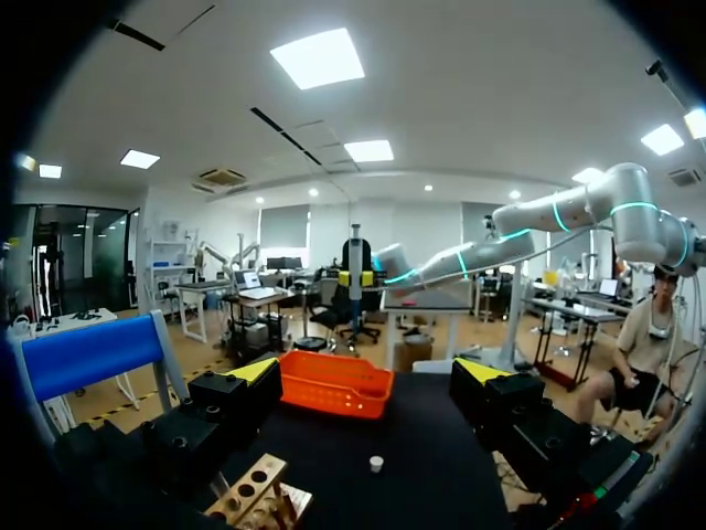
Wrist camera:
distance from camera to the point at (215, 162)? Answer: 2.79 m.
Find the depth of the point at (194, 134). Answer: 1.85 m.
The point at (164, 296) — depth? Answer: 2.98 m.
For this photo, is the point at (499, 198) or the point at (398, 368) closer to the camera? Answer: The point at (398, 368).
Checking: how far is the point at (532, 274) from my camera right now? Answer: 4.65 m.
